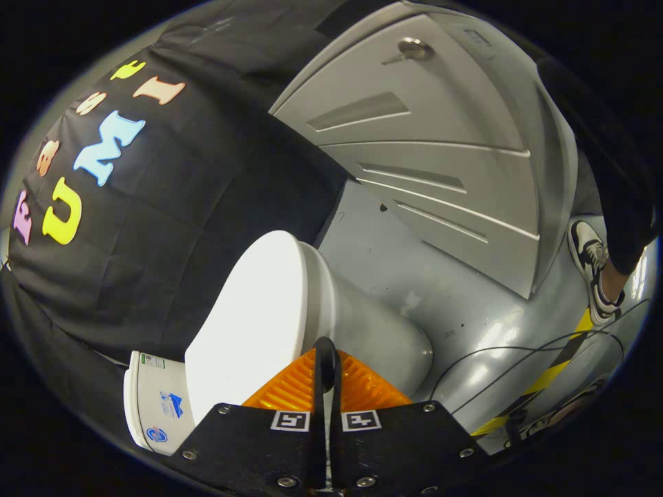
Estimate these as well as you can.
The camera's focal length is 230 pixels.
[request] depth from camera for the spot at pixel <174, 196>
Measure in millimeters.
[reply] I'd estimate 771mm.
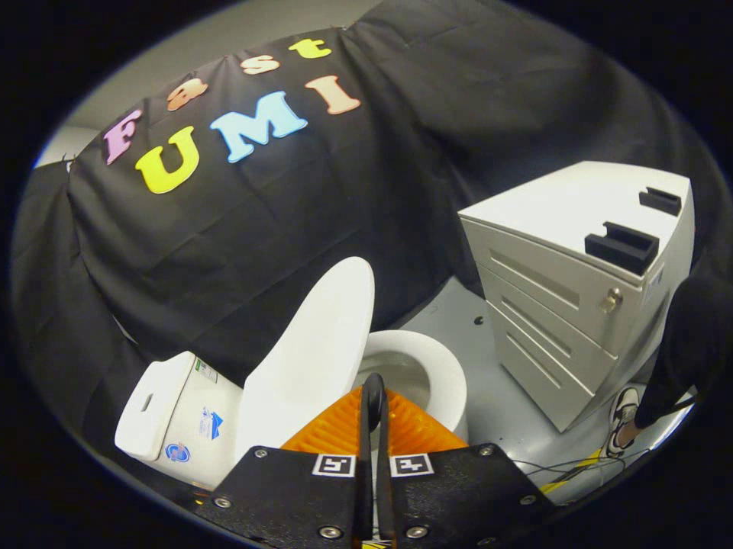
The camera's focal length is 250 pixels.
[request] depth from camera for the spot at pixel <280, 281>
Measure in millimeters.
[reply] I'd estimate 1004mm.
